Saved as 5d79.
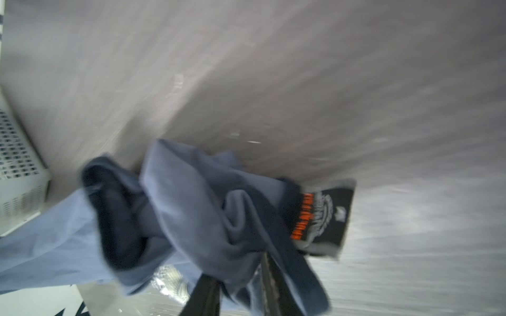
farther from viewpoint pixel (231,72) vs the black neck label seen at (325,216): Pixel (231,72).
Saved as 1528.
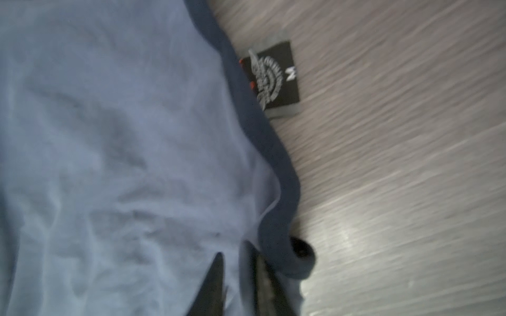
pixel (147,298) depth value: 14.3 centimeters.
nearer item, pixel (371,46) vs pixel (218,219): Pixel (371,46).
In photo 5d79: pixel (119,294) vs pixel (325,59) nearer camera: Pixel (325,59).
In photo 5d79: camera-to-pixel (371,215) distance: 11.2 centimeters.
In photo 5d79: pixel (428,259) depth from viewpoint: 10.3 centimeters.
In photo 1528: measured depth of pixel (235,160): 11.3 centimeters.
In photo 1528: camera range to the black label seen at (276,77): 10.4 centimeters.
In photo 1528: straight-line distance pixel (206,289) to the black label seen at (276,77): 10.7 centimeters.
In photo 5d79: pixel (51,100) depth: 31.0 centimeters.
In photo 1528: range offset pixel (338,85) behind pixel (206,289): 2.1 centimeters.
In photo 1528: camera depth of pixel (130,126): 11.8 centimeters.
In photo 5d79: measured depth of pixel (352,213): 11.8 centimeters.
